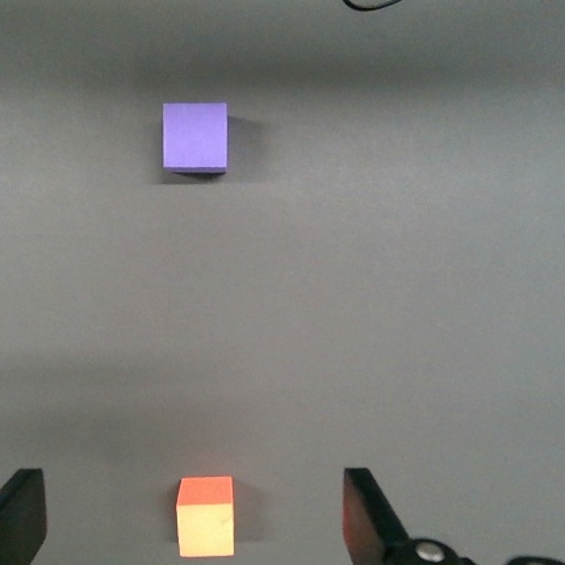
Tell me if the orange block at <205, 515> is wider than 3 centimetres.
yep
Give me the range from the camera to the orange block at <205, 515>. [cm]
54.5
What's the distance from my viewpoint to the purple block at <195, 135>? [cm]
48.8
How far from the orange block at <205, 515> is the purple block at <195, 135>? [cm]
39.3
